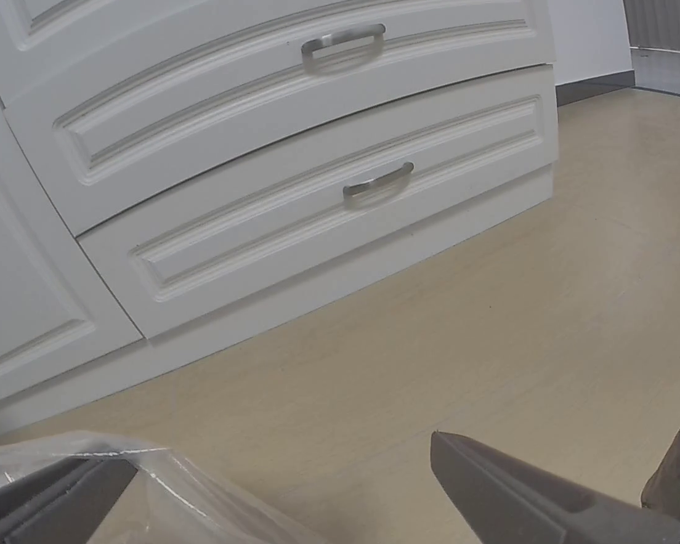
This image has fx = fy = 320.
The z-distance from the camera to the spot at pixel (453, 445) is 0.085 m.
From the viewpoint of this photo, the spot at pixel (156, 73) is 0.275 m away.
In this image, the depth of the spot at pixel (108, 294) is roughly 0.359 m.
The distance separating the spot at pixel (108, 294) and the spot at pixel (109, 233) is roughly 0.091 m.
